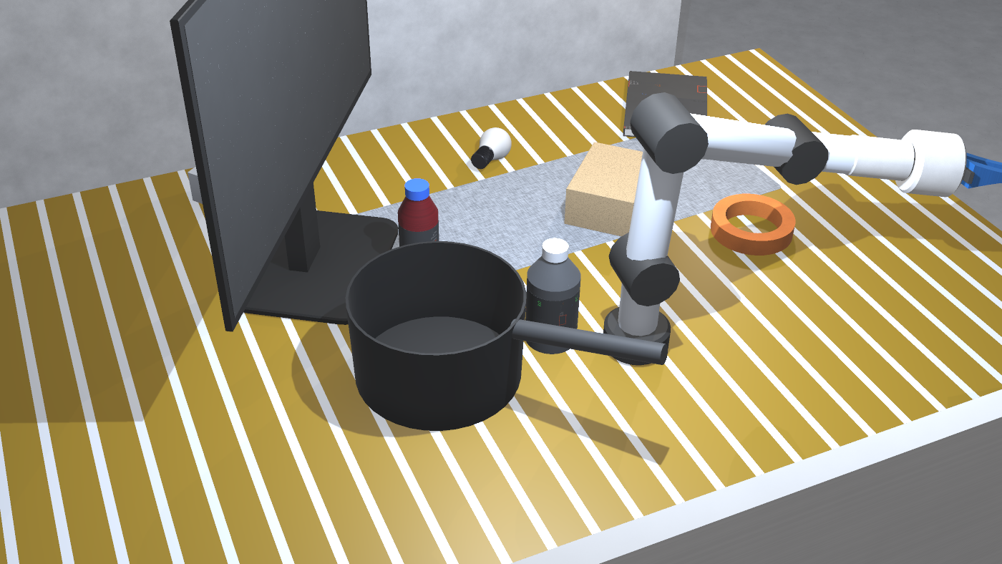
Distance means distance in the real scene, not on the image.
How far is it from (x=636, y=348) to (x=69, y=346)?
0.682m

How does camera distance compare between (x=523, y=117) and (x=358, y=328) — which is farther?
(x=523, y=117)

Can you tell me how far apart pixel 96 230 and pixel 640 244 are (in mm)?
757

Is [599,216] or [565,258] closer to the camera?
[565,258]

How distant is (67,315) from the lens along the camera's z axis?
141.8cm

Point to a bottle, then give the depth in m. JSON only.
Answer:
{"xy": [553, 291], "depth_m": 1.314}

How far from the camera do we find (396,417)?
1.272 meters

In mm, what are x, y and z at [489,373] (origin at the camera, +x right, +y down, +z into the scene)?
(-12, 99, 1244)

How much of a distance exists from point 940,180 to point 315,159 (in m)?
0.752

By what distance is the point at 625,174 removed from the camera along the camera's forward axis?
1573 mm

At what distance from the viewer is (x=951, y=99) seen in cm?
319.5

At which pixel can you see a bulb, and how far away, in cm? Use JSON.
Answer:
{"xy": [492, 147], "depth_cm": 166.9}

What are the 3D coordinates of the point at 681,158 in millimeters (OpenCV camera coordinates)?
(186, -127, 1191)

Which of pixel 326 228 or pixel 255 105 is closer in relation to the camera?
pixel 255 105

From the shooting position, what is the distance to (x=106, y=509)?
1.180m

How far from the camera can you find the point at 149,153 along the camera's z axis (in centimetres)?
194.5

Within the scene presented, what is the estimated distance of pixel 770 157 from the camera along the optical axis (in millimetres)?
1319

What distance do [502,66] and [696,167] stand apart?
22.56 inches

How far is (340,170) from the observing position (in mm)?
1680
